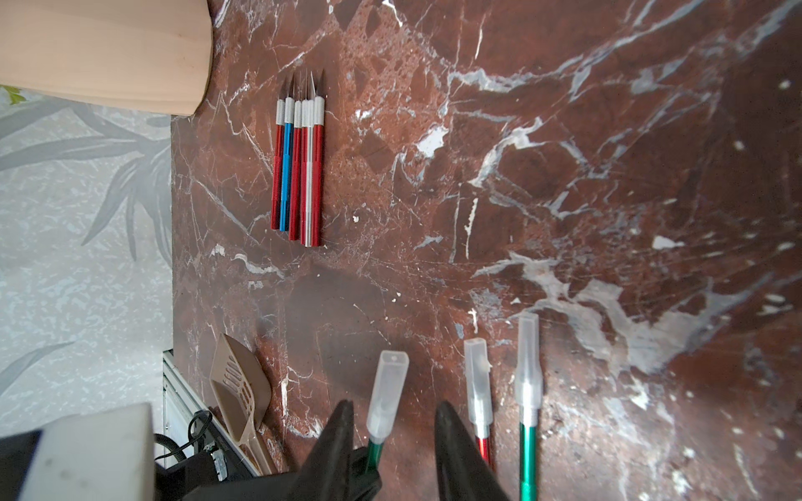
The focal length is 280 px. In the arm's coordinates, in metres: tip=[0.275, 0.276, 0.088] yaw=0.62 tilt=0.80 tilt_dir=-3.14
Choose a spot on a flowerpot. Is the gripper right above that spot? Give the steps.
Flowerpot: at (105, 47)
Going straight down, the gripper lands at: (478, 350)
Error right in the image ≈ -0.361 m
Error up in the image ≈ 0.241 m
Image right, in the arm's axes = (cos(yaw), sin(yaw)) = (cos(0.62), sin(0.62)) = (0.814, 0.581)
Image up, in the arm's axes = (-sin(yaw), cos(yaw)) = (-0.581, 0.814)
Move = error right × image right + error up × image up = -0.361 × (0.814, 0.581) + 0.241 × (-0.581, 0.814) = (-0.434, -0.014) m
Goal = tip + move = (0.275, 0.276) + (-0.434, -0.014) = (-0.159, 0.262) m
Distance to move = √((-0.434)² + (-0.014)²) = 0.434 m
Lined up (within 0.02 m)? 0.434 ≥ 0.02, so no
